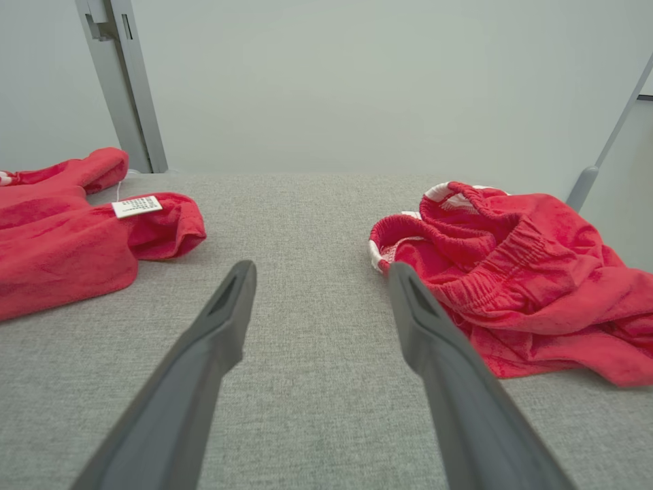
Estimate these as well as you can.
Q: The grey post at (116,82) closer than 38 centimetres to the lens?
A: no
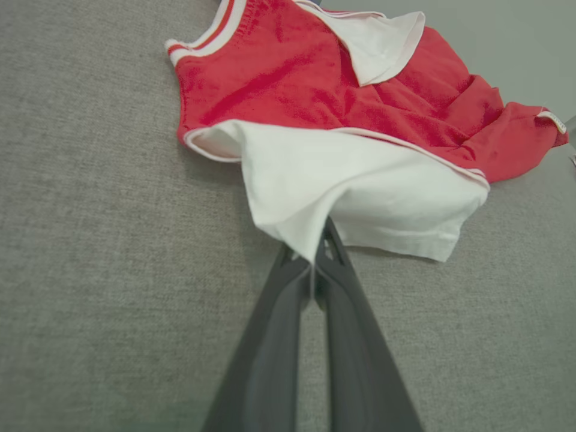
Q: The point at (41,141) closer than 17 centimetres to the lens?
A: yes
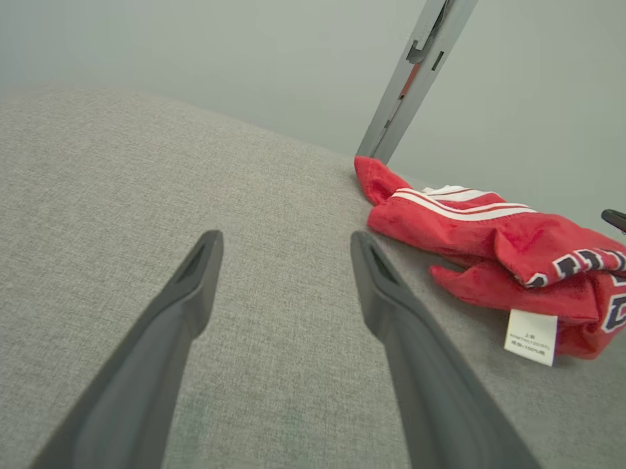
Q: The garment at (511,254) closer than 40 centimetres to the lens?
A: yes
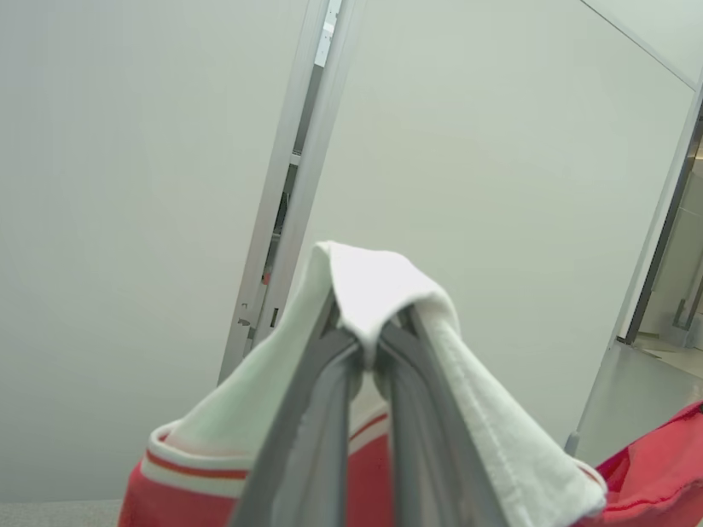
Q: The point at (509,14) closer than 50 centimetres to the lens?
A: no
